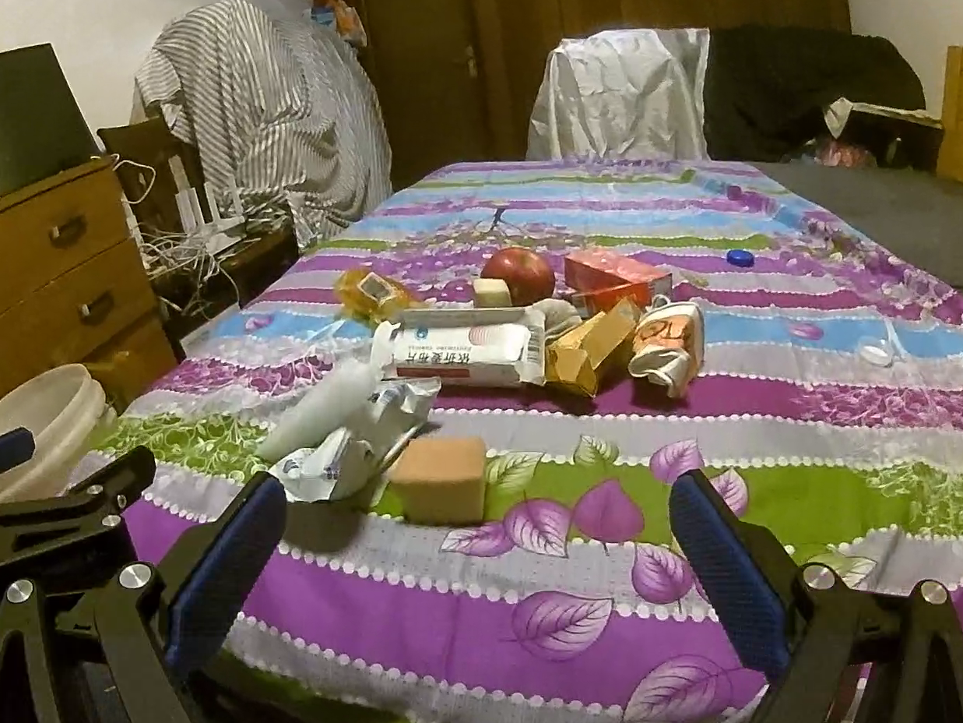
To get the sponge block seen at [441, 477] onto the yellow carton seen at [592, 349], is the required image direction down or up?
up
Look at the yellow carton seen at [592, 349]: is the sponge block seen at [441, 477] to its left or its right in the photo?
left
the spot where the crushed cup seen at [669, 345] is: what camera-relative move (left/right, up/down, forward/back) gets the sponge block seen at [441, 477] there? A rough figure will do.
right 16 centimeters, then up 7 centimeters, then forward 8 centimeters
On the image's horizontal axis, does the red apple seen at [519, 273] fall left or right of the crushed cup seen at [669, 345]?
left
